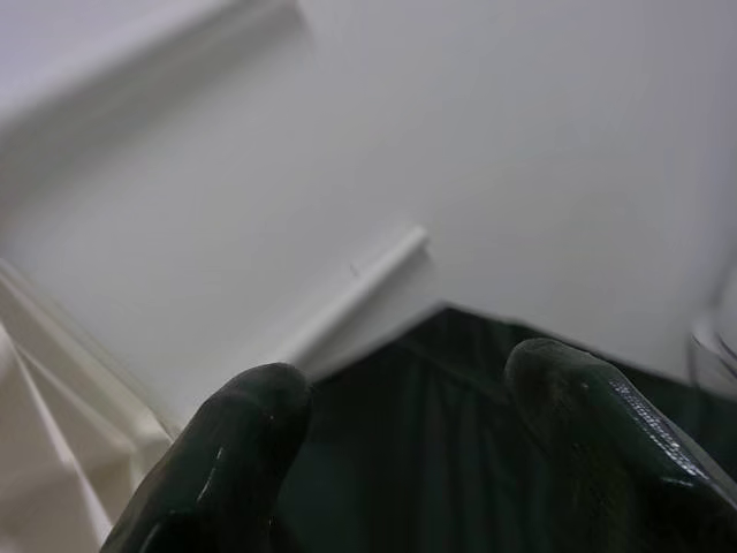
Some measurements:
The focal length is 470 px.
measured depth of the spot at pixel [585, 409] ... 0.073 m.
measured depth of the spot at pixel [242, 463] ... 0.067 m.
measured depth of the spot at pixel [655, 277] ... 0.882 m.
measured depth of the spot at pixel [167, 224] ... 0.423 m.
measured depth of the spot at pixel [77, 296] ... 0.400 m.
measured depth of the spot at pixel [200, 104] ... 0.397 m.
